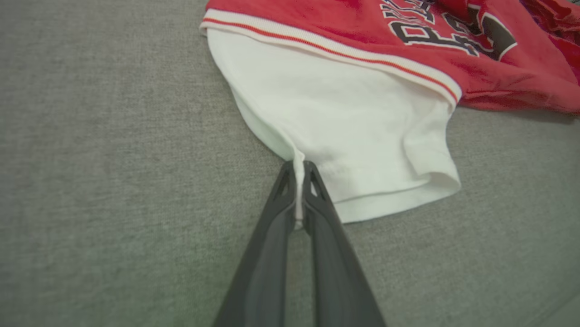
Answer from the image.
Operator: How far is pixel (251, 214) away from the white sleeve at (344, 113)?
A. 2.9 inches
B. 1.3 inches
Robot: A.
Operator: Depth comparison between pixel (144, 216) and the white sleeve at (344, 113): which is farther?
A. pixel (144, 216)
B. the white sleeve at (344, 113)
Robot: B.
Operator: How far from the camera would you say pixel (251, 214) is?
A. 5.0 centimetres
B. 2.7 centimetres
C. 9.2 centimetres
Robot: C.
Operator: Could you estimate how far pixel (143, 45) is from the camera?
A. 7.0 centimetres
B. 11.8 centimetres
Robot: B.
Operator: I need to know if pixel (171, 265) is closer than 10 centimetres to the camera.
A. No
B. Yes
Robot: B.
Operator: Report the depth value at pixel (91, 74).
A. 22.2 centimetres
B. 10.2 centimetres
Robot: B.
